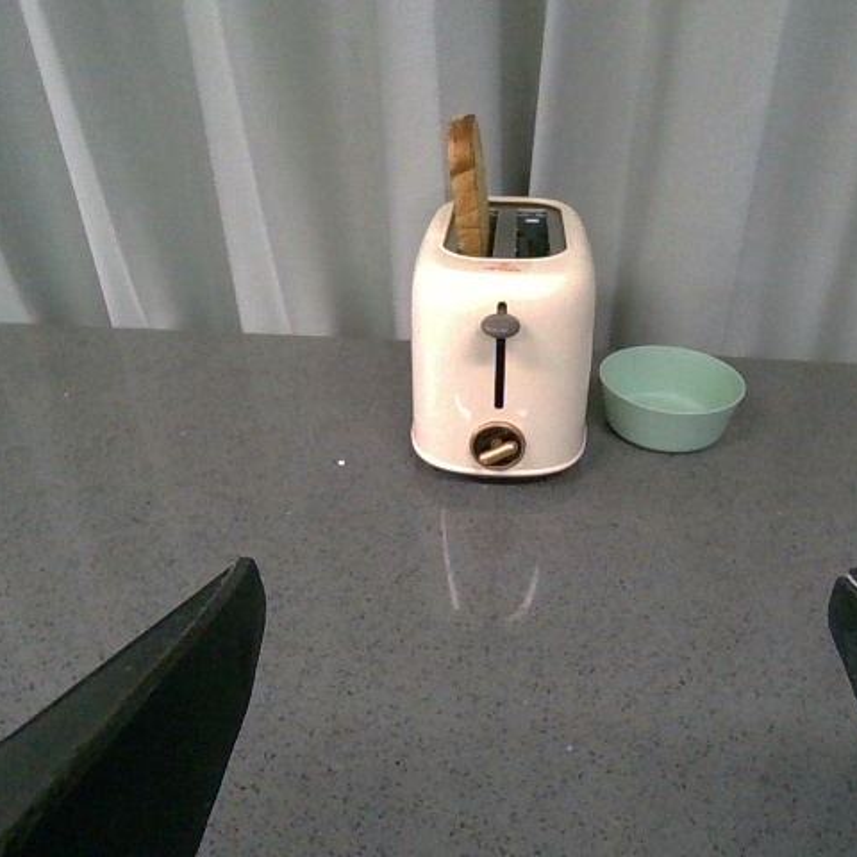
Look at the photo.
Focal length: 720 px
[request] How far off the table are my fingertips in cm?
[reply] 24.0
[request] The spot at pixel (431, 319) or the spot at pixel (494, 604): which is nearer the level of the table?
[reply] spot at pixel (494, 604)
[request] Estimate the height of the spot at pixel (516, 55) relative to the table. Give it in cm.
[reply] 28.0
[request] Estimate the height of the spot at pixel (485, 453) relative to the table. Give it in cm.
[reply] 4.0
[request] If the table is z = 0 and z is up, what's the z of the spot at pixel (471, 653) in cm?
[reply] 0.0
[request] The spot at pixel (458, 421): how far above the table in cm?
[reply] 6.0
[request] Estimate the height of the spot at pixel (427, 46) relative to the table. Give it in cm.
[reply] 28.7
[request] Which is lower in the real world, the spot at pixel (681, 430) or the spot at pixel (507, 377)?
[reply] spot at pixel (681, 430)
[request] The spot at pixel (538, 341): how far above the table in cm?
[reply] 12.5
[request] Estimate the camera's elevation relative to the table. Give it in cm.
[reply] 31.1
